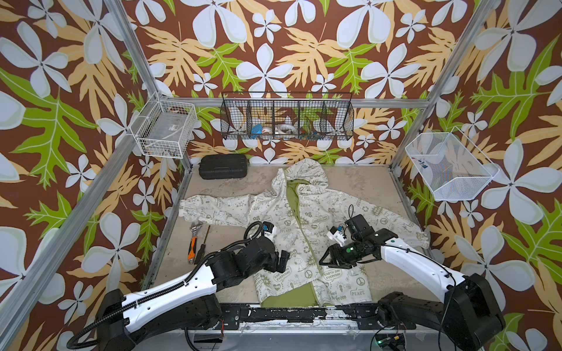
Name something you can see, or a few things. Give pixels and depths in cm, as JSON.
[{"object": "white mesh basket", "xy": [453, 168], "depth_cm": 83.0}, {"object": "black plastic case", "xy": [211, 166], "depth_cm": 116.1}, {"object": "black wire shelf basket", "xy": [256, 115], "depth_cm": 97.7}, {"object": "white wire basket", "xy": [166, 129], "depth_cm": 87.3}, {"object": "blue object in basket", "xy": [258, 129], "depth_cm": 94.4}, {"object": "larger tape roll", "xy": [291, 129], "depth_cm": 99.5}]
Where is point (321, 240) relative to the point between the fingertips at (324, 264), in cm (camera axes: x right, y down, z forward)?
1.8, -5.6, 13.8
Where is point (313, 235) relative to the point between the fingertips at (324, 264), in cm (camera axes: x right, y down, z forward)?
-1.6, -7.3, 15.8
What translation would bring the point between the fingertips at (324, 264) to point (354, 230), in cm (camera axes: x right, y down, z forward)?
8.0, -14.4, -9.3
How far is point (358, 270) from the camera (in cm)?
85.0
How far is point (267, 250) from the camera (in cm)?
55.2
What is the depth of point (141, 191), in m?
0.854
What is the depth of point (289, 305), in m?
0.791
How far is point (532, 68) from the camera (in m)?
0.571
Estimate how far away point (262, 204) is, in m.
1.030
